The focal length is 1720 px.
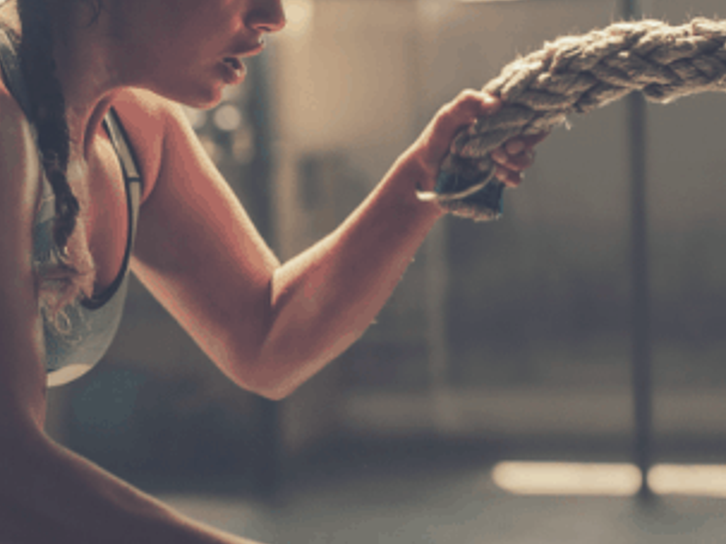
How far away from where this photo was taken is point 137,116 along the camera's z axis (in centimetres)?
129

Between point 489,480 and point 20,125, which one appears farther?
point 489,480

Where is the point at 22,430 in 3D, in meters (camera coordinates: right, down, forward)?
(-0.18, 0.08, 0.89)

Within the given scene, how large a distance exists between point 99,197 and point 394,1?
5.69 meters

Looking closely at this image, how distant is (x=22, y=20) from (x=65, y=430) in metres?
5.31

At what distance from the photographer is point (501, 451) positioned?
679 centimetres

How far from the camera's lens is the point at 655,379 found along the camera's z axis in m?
6.88

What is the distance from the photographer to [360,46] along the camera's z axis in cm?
668

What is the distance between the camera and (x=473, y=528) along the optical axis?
5.18 meters

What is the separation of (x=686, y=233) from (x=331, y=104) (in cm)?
150

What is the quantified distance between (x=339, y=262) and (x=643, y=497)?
4.47 meters

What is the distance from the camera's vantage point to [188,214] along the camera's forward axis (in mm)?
1312

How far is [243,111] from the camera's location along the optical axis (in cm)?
614

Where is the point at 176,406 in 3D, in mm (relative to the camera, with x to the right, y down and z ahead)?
(-660, 475, 6074)

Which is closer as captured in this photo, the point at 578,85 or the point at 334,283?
the point at 578,85

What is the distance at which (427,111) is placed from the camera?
673 centimetres

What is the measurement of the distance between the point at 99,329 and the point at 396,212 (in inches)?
8.5

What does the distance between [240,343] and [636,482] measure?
4.79 m

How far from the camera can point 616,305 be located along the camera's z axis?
6.84m

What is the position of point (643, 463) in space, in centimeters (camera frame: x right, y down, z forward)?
(92, 63, 559)

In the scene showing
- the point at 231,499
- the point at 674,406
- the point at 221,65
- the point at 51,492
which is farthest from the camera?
the point at 674,406

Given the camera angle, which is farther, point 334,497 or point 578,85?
point 334,497

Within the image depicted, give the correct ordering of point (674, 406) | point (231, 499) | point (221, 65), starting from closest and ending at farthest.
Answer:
1. point (221, 65)
2. point (231, 499)
3. point (674, 406)
